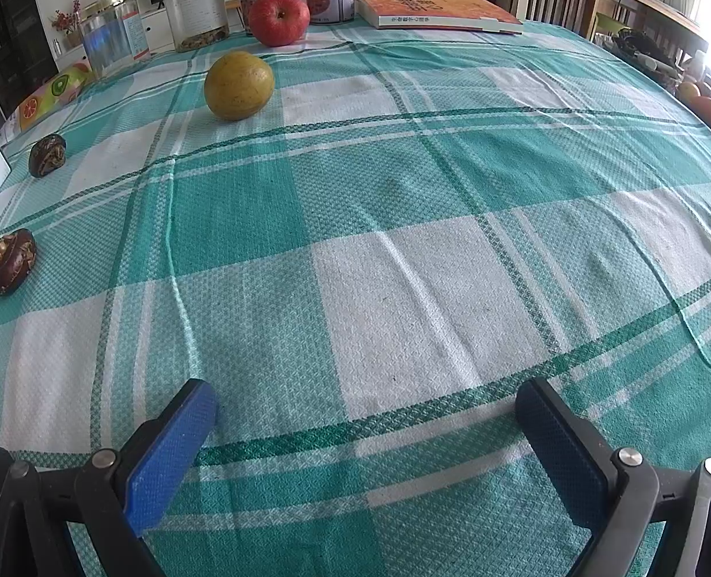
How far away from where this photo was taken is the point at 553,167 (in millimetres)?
181

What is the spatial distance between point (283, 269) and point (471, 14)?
1.437 ft

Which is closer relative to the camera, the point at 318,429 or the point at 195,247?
the point at 318,429

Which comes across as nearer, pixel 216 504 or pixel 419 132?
pixel 216 504

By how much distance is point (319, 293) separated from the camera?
13.6 cm

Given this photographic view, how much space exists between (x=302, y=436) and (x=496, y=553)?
2.89 inches

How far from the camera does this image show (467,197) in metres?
0.166

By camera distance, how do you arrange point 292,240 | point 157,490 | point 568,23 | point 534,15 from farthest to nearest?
point 534,15 > point 568,23 > point 292,240 > point 157,490

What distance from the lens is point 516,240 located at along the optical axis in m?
0.150

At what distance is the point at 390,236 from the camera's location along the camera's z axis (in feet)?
0.500

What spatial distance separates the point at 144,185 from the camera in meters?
0.183

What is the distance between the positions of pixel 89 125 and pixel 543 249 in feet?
1.354

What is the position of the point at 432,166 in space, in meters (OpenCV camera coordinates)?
(0.042, -0.066, 0.181)

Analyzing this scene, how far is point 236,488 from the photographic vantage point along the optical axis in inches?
3.74

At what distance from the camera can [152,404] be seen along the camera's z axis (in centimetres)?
11.1

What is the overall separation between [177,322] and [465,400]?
0.370 ft

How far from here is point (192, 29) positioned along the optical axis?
0.343m

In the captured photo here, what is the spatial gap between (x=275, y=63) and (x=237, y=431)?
0.322m

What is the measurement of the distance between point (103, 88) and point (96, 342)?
1.377 ft

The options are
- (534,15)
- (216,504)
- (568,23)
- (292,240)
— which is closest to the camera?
(216,504)

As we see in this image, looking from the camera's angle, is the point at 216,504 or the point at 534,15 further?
the point at 534,15

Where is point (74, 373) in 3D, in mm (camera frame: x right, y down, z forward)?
(-124, 38, 116)

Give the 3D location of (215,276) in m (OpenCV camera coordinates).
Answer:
(-0.060, -0.005, 0.144)
